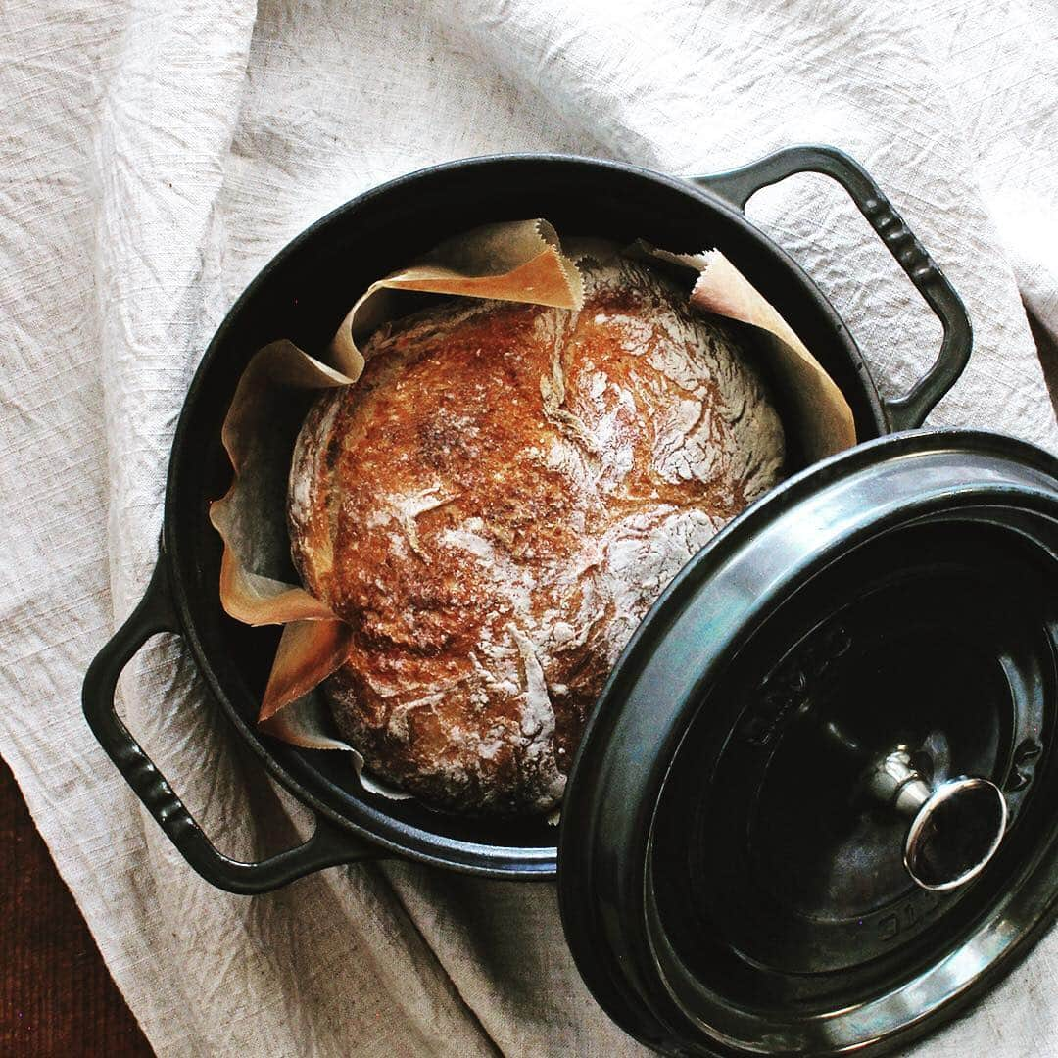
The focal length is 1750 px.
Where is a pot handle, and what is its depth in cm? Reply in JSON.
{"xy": [158, 784], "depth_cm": 56.6}
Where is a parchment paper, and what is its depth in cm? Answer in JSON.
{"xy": [278, 425], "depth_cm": 61.4}
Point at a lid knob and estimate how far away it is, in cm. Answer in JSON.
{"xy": [939, 820], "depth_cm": 52.6}
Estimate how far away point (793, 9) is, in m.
0.66
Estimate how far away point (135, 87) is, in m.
0.63
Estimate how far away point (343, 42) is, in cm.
67.0
